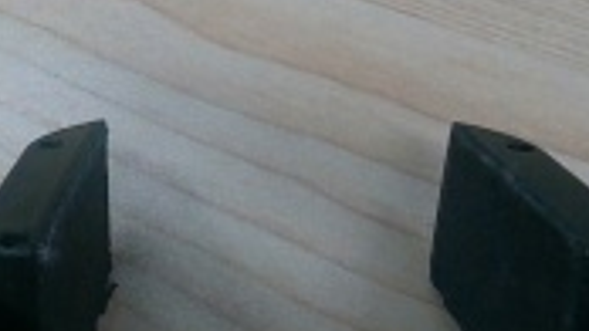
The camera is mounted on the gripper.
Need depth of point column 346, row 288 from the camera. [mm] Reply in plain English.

That's 110 mm.

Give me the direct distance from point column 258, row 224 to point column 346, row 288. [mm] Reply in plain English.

approx 16 mm

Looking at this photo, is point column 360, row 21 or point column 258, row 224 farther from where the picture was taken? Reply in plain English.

point column 360, row 21

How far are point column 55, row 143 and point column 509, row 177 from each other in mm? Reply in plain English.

Close to 51 mm.

